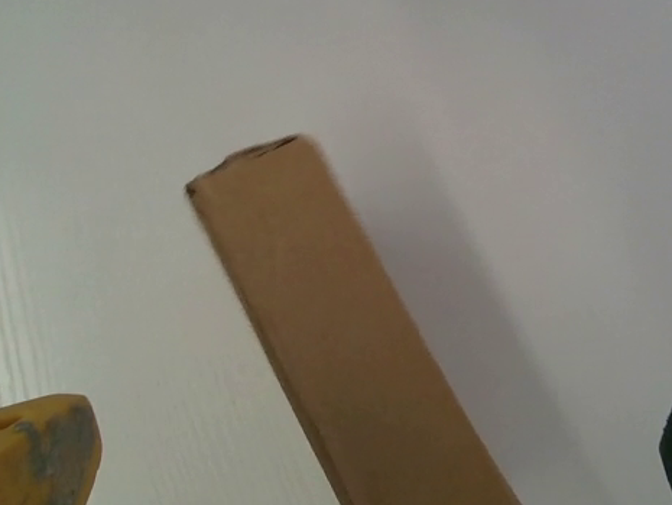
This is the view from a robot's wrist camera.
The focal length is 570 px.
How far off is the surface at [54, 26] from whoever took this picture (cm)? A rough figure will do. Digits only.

29

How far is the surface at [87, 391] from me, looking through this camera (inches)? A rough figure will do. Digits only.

10

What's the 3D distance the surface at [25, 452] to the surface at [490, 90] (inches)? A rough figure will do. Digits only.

11

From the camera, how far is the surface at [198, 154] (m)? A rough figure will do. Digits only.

0.28

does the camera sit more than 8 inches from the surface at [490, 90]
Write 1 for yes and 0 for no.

1

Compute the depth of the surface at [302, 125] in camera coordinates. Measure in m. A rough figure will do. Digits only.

0.29

